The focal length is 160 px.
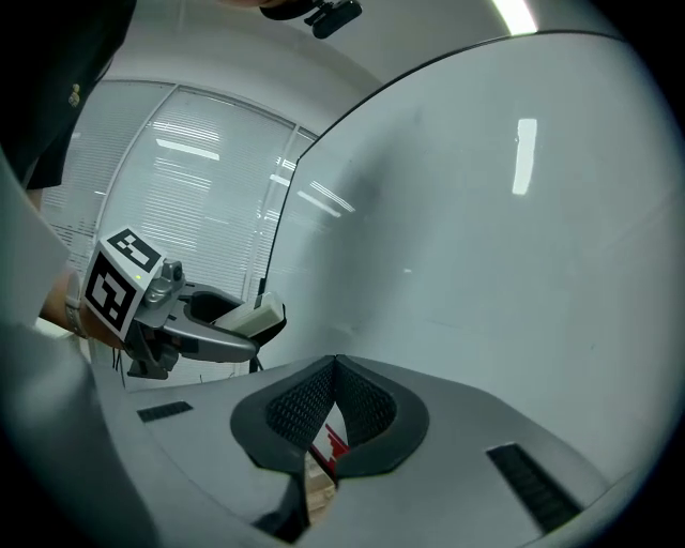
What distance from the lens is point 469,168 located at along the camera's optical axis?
0.137 meters

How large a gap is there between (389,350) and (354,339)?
0.195 feet

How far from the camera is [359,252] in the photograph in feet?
0.829

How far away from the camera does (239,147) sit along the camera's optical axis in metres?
0.721

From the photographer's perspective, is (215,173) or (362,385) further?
(215,173)

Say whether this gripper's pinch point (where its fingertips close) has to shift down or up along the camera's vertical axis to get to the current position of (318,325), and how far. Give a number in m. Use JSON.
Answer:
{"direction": "down", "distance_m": 0.055}

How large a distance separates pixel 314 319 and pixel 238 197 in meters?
0.856

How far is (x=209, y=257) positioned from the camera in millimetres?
728

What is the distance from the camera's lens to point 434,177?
6.74 inches

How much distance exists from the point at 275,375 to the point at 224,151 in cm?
114.8

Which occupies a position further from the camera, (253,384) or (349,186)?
(349,186)

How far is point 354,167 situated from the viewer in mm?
302

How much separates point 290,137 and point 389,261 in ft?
3.752

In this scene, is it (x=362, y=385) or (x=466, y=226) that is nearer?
(x=362, y=385)

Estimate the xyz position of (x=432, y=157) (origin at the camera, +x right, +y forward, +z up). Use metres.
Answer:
(0.124, 0.174, 0.151)

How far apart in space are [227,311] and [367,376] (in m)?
0.196

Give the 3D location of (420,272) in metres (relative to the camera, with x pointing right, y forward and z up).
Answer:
(0.090, 0.172, -0.003)

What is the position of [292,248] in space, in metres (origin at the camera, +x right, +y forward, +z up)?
(-0.140, 0.460, 0.062)

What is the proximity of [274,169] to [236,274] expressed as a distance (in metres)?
0.666

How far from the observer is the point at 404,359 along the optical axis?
165 millimetres

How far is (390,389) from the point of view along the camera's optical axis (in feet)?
0.211

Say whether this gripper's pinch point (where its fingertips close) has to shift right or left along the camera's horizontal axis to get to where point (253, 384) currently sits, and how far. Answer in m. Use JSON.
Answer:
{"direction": "left", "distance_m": 0.035}

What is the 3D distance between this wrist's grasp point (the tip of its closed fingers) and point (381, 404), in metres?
0.052

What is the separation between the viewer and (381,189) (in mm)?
237

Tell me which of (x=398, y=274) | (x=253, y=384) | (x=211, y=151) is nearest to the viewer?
(x=253, y=384)

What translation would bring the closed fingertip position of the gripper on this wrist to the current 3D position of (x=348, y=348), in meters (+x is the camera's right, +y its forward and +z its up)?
(0.019, 0.126, -0.067)

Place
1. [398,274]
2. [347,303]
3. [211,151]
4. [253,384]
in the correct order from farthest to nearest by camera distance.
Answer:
[211,151], [347,303], [398,274], [253,384]
